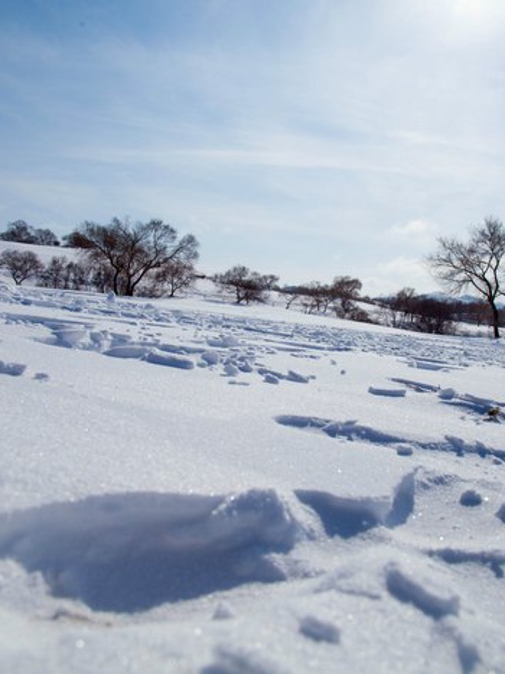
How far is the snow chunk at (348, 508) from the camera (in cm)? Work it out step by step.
Edge pixels: (295, 496), (416, 477)
Actual size: about 37.5 cm
Apparent size = sqrt((416 - 295)^2 + (496 - 477)^2) = 122 px
Focal length: about 430 px
Distance = focal length * actual size / apparent size = 430 * 37.5 / 122 = 132.2 cm
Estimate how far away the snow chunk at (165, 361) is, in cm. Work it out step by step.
Edge pixels: (143, 356), (195, 366)
Actual size: about 37.6 cm
Apparent size = sqrt((195 - 143)^2 + (366 - 356)^2) = 53 px
Distance = focal length * actual size / apparent size = 430 * 37.6 / 53 = 305.1 cm
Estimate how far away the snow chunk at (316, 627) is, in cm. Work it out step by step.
Edge pixels: (298, 622), (340, 638)
Actual size: about 8.7 cm
Apparent size = sqrt((340 - 298)^2 + (638 - 622)^2) = 45 px
Distance = focal length * actual size / apparent size = 430 * 8.7 / 45 = 83.1 cm
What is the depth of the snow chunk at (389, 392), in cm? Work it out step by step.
Edge pixels: (367, 390), (406, 394)
Actual size: about 28.6 cm
Apparent size = sqrt((406 - 367)^2 + (394 - 390)^2) = 39 px
Distance = focal length * actual size / apparent size = 430 * 28.6 / 39 = 315.3 cm
